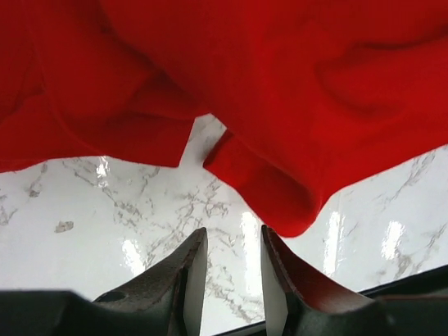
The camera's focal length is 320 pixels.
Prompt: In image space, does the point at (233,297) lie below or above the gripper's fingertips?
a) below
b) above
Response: a)

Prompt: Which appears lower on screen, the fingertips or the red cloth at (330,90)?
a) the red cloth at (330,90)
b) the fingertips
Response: b)

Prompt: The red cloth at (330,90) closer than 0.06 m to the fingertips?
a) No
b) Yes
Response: a)

